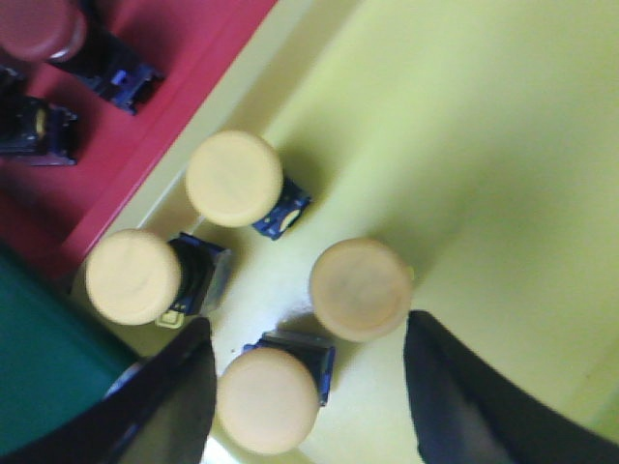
- How far is point (549,386) from where the picture was taken? A rough figure will do.
- 9 in
- How far is point (597,426) from where the picture was taken? A rough figure will do.
- 9 in
- How far is point (155,426) from where the picture was taken? A rough figure will do.
- 3 in
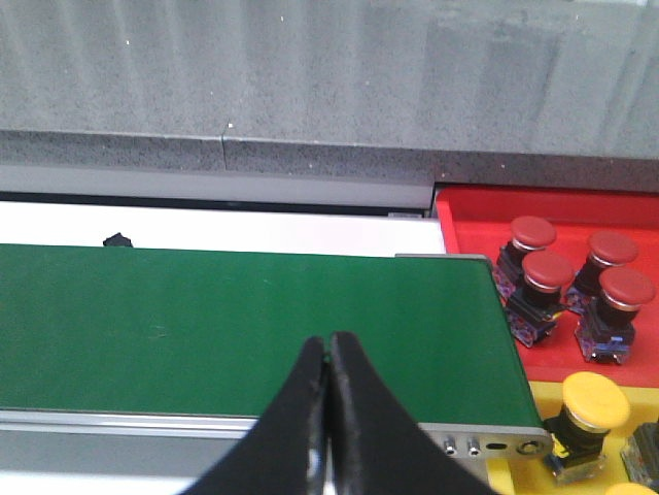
- How far is point (120,51) from where the picture was taken? A rough figure will do.
- 27 in
- How far is point (359,261) from where the picture was taken? A rough figure will do.
- 16 in
- How far is point (585,265) from where the picture was taken? A rough figure will do.
- 17 in
